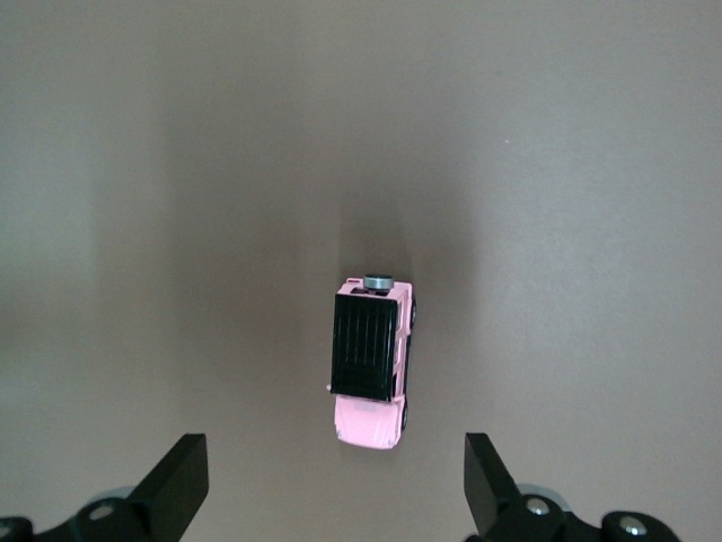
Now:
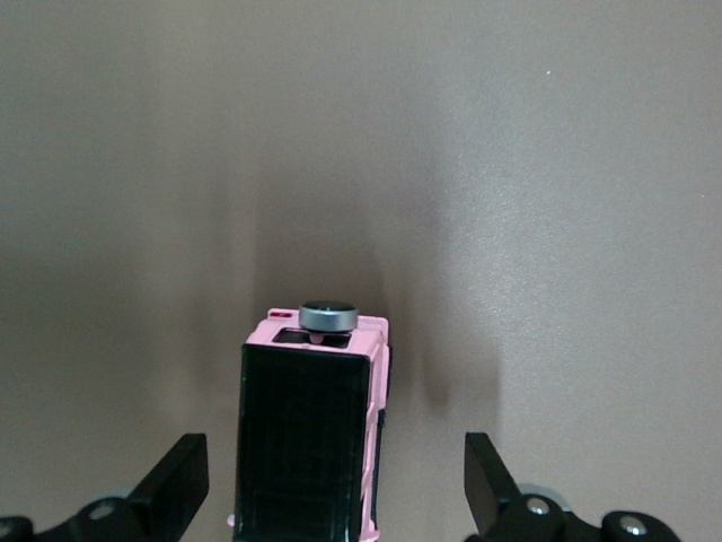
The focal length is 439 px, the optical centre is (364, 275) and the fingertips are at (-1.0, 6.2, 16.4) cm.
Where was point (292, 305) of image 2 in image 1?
[359, 275]
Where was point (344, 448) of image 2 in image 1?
[384, 344]
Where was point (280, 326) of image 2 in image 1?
[353, 286]
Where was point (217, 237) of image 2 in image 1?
[319, 237]
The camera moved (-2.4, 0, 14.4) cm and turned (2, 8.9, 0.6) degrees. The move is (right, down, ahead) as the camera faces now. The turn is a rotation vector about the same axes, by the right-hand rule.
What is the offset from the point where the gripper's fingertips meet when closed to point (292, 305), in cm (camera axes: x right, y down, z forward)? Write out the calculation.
Match in image 1: (359, 275)
Lens distortion: small, but the point shifts too little to triangulate reliably
Estimated depth: about 18.9 cm
Right of the camera = (x - centre x) * depth / focal length = (292 - 364) * 18.9 / 439 = -3.1 cm
Down from the camera = (y - centre y) * depth / focal length = (305 - 275) * 18.9 / 439 = 1.3 cm
Offset = (right, down, depth) - fingertips = (-3.1, 1.3, 18.9) - (-1.0, 6.2, 16.4) = (-2.1, -4.9, 2.5) cm
Would the fingertips close on that exact spot? no
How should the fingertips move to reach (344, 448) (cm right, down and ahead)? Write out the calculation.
Match in image 1: (384, 344)
Lens distortion: small
Without the rotation = (384, 344) rotated by (-2, -8.9, -0.6) degrees = (316, 360)
Disparity in y = 360 - 448 = -88 px
Pixels from centre = 360 - 275 = 85 px
Depth = (focal length * move down - pixels from centre * move ahead) / disparity = (439 * 0 - 85 * 14.4) / (-88) = (0 - 1224) / (-88) = -1224 / (-88) = 13.9 cm
Right of the camera = (x - centre x) * depth / focal length = (344 - 364) * 13.9 / 439 = -0.6 cm
Down from the camera = (y - centre y) * depth / focal length = (448 - 275) * 13.9 / 439 = 5.5 cm
Offset = (right, down, depth) - fingertips = (-0.6, 5.5, 13.9) - (-1.0, 6.2, 16.4) = (0.4, -0.7, -2.5) cm
Would the fingertips close on that exact spot? yes
